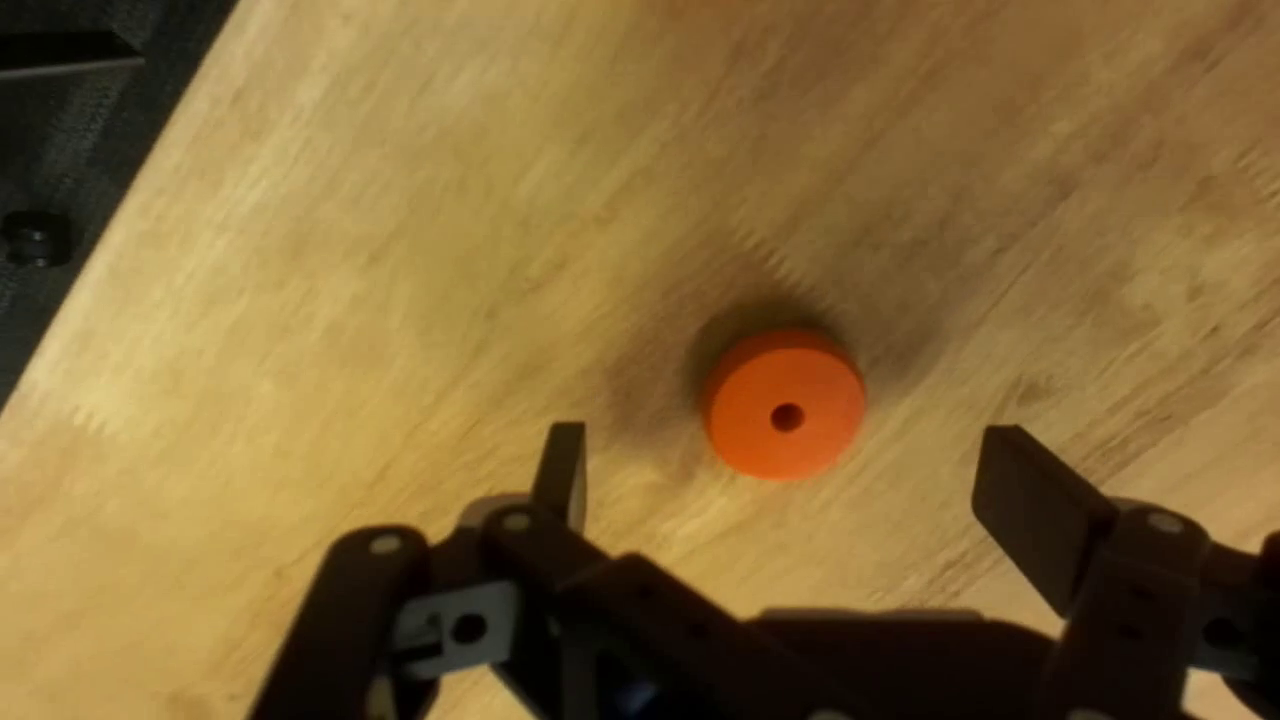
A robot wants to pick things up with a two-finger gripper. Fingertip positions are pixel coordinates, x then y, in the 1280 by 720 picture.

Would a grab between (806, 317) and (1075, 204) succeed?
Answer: No

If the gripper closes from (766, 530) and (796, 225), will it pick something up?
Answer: Yes

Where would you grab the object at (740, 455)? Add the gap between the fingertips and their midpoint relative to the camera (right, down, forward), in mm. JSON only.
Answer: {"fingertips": [[660, 438], [902, 345]], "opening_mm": 59, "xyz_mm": [32, 7, 171]}

